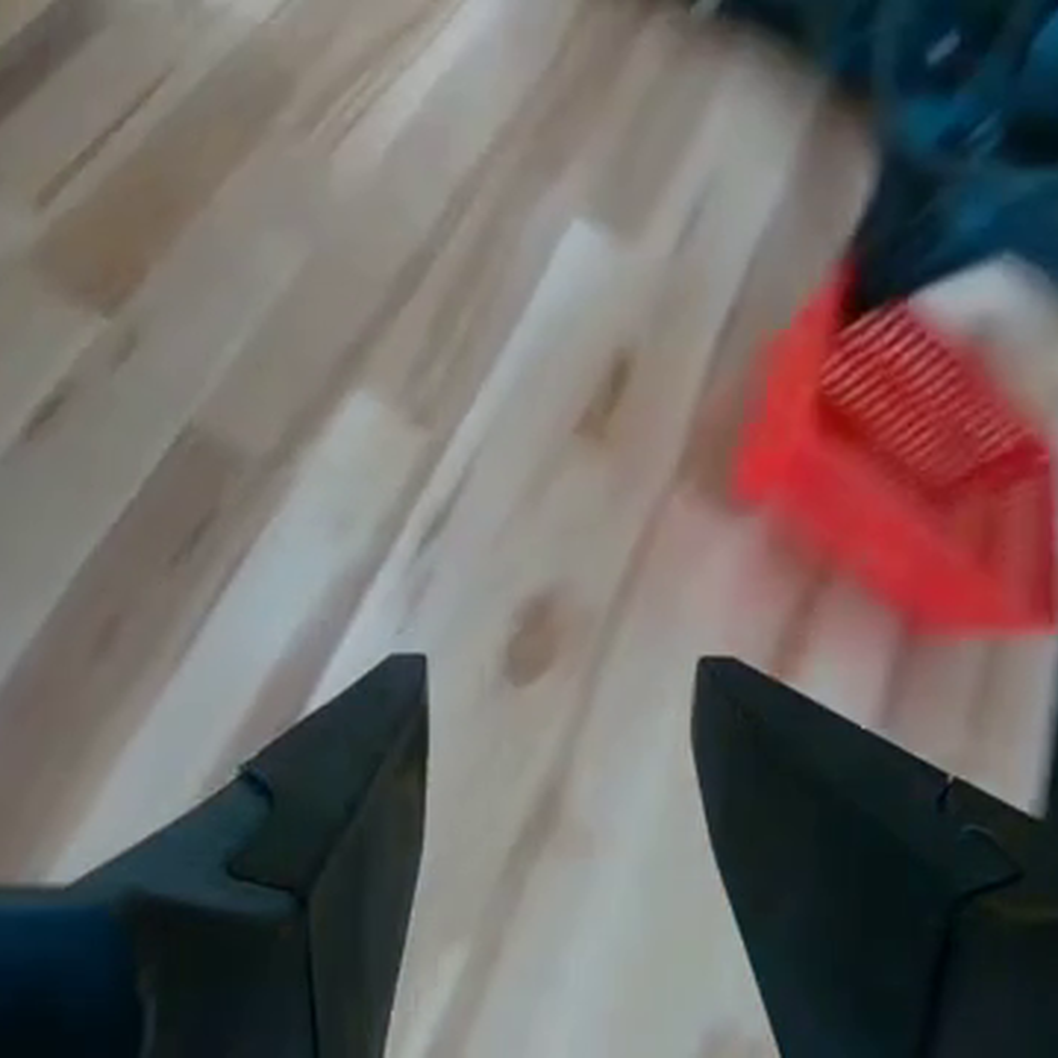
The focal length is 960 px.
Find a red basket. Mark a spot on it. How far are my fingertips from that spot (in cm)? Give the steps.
Where the fingertips would meet: at (580, 704), depth ≈ 11.0 cm
Red basket: at (912, 421), depth ≈ 45.3 cm
Ahead = object depth − fingertip depth = 45.3 − 11.0 = 34.3 cm
Right of the fingertips ≈ 19.0 cm
Down from the fingertips ≈ -7.5 cm
Distance = √(ahead² + right² + down²) = √(34.3² + 19.0² + (-7.5)²) = 39.9 cm
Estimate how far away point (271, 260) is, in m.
0.385
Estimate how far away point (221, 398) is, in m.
0.358
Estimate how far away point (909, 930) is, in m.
0.064
